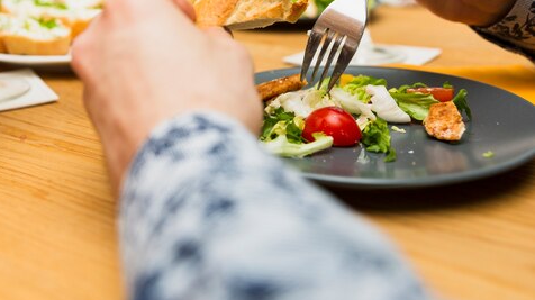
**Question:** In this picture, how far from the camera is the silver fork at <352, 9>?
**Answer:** 76 centimetres from the camera.

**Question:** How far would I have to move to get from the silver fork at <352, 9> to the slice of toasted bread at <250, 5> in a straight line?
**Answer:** Estimated: 8 centimetres.

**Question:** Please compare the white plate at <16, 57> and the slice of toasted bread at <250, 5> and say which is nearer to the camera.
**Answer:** The slice of toasted bread is in front.

